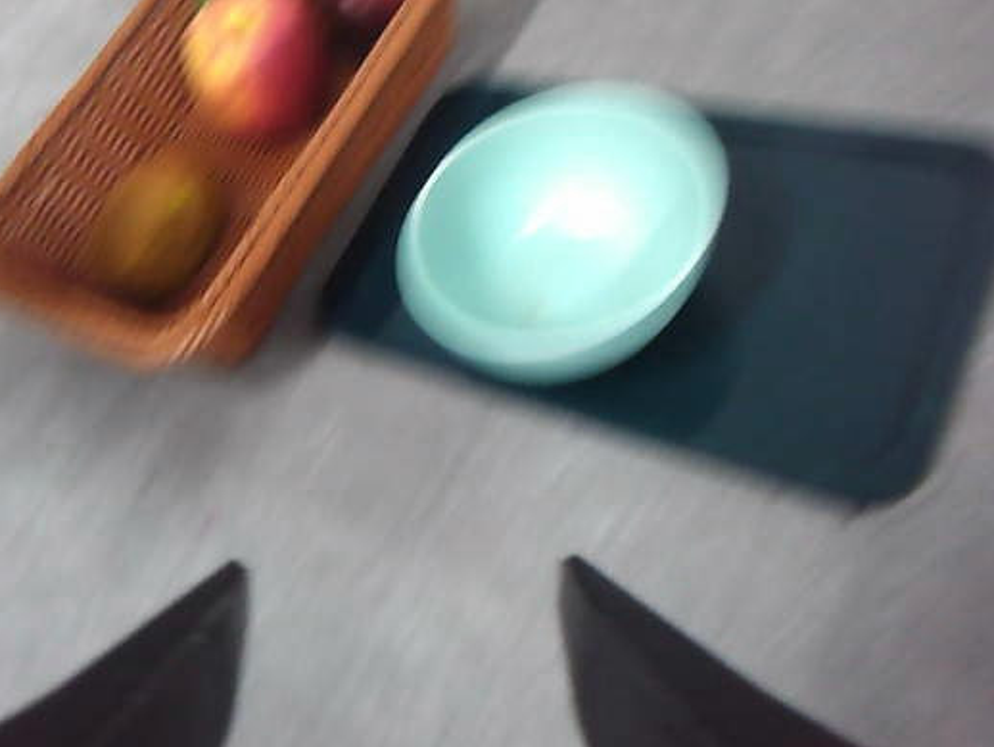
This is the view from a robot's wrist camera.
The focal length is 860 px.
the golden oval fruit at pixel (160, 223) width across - 2.3in
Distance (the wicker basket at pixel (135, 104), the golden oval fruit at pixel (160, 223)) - 4.7in
